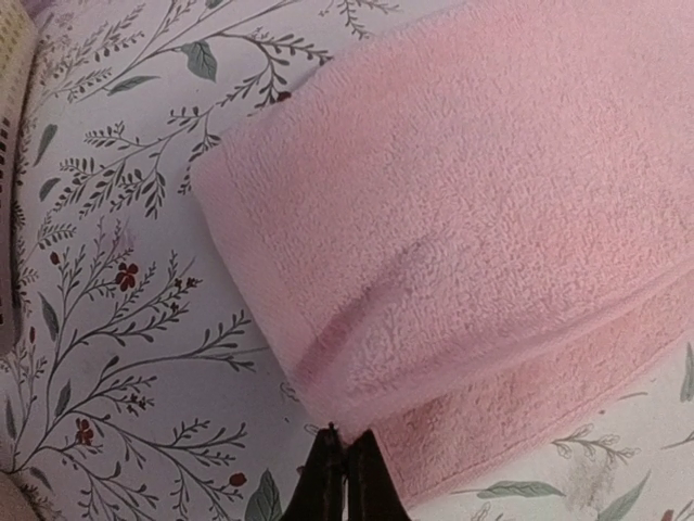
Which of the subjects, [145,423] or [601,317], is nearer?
[601,317]

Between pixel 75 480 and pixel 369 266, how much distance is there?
204 mm

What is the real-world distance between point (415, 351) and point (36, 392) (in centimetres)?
21.7

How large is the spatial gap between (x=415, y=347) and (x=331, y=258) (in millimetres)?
43

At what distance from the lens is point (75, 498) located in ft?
0.468

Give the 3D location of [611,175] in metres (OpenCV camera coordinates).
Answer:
(0.103, -0.031, 0.114)

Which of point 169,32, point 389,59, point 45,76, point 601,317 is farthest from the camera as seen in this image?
point 45,76

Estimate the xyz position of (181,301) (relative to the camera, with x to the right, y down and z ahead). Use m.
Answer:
(-0.068, 0.019, 0.144)

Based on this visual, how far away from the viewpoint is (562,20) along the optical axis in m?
0.126

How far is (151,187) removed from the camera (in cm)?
15.6

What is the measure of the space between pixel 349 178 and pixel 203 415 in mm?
111

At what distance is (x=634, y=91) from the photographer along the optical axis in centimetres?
11.5

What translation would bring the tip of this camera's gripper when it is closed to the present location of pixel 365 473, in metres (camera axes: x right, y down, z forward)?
(0.004, -0.006, -0.025)

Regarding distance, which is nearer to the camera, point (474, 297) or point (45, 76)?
point (474, 297)

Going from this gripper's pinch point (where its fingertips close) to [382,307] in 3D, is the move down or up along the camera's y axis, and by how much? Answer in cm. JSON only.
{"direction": "up", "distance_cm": 3.4}

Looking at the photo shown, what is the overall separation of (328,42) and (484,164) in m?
0.090

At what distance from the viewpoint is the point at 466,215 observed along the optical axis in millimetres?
122

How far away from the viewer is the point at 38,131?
18.8 centimetres

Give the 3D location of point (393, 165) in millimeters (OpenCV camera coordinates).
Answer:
(18, -33, 131)

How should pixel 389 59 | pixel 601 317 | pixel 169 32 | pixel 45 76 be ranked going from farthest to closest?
1. pixel 45 76
2. pixel 169 32
3. pixel 389 59
4. pixel 601 317

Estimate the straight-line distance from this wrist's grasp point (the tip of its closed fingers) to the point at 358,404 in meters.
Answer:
0.028

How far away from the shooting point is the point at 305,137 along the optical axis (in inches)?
5.51

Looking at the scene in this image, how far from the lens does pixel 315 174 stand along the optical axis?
0.448 ft

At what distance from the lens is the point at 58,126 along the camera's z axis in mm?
183

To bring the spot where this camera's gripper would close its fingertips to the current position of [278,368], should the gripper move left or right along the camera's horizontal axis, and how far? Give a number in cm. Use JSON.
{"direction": "left", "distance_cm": 2.5}

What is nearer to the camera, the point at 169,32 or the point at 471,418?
the point at 471,418

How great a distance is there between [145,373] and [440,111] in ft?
0.541
